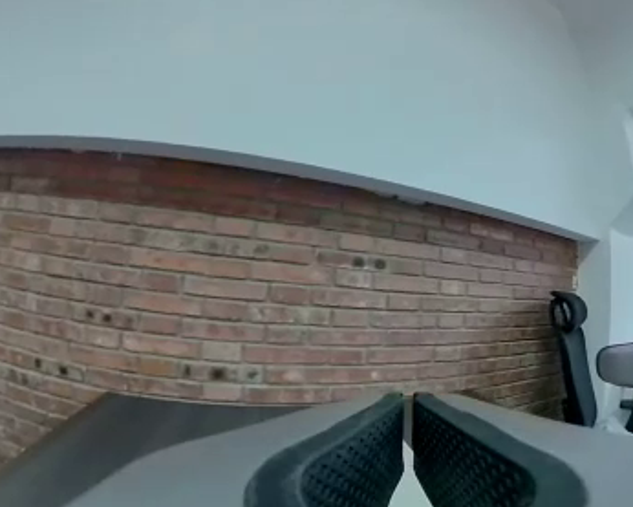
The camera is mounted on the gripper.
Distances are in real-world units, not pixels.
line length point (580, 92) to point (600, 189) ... 62.4 centimeters
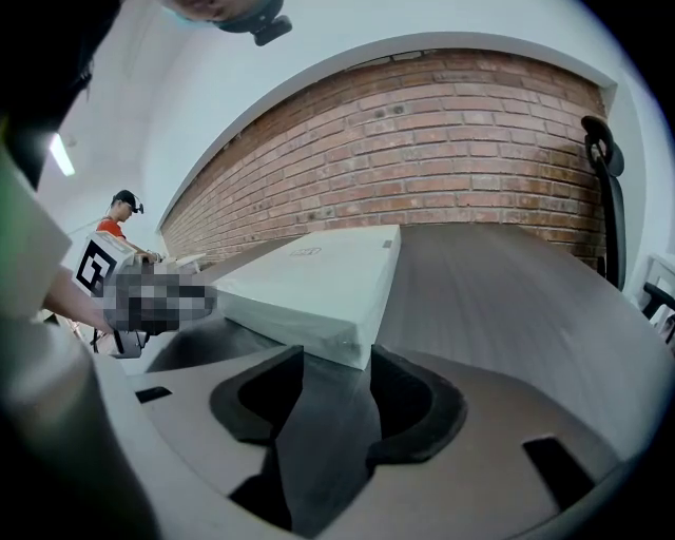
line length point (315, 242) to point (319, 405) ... 22.0 centimeters
